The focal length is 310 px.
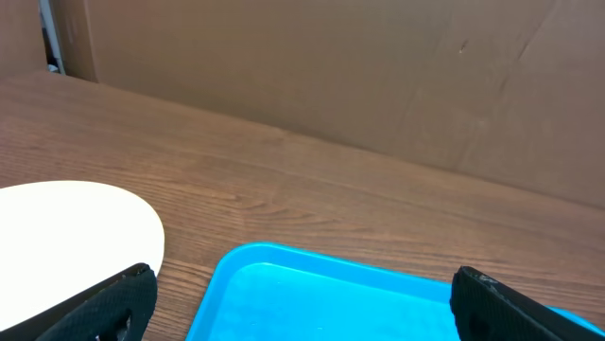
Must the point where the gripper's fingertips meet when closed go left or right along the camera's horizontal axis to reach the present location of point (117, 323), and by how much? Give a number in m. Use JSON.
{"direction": "left", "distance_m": 0.047}

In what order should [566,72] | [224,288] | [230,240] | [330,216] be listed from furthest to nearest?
[566,72]
[330,216]
[230,240]
[224,288]

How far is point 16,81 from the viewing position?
54.3cm

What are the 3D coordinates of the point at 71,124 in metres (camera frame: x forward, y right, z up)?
(0.464, -0.356, 0.072)

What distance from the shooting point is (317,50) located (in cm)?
55.1

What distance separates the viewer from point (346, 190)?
478 mm

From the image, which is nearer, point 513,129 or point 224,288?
point 224,288

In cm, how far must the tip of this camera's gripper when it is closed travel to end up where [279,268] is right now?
22.8

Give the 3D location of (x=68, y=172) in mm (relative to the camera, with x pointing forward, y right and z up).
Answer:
(368, -285, -2)

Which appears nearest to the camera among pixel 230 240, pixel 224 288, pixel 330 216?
pixel 224 288

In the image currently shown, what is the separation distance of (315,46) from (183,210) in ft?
1.200

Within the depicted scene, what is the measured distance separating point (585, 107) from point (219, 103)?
68.7 centimetres

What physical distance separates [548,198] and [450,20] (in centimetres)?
43.0

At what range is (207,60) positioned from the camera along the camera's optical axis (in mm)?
592

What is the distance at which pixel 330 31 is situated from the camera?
1.743ft

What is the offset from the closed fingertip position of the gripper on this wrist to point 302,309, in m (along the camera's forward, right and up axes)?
(0.184, 0.000, -0.091)

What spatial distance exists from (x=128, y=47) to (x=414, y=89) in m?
0.574

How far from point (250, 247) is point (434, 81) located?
446 mm

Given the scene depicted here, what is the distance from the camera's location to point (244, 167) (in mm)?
469

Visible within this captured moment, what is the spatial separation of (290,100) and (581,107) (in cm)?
53.2

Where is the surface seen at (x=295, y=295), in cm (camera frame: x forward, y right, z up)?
(29.0, -0.8, -11.7)

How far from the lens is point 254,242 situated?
0.312m

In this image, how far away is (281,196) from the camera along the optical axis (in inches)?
16.82

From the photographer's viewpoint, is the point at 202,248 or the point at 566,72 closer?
the point at 202,248

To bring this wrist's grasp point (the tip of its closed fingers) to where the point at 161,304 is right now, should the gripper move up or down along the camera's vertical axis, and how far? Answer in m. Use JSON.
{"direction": "down", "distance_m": 0.077}

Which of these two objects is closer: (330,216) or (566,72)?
(330,216)

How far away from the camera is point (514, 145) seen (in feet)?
1.962
